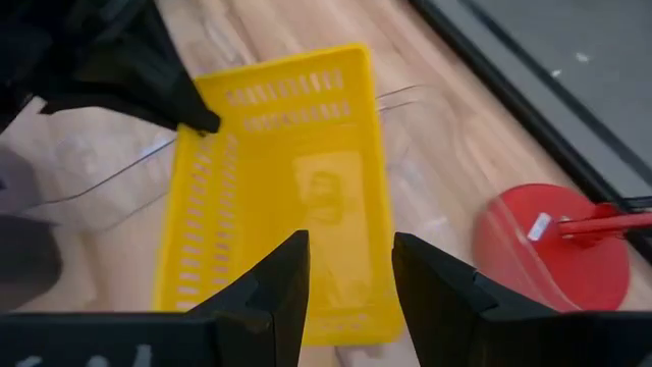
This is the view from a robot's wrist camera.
<question>What lateral correction lines the TCP up with the yellow basket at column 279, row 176?
[A] 43 mm to the right
[B] 43 mm to the left</question>
<answer>[B]</answer>
<question>how far forward along the approach axis is the yellow basket relative to the finger tips
[A] 131 mm
[B] 186 mm</question>
<answer>[A]</answer>
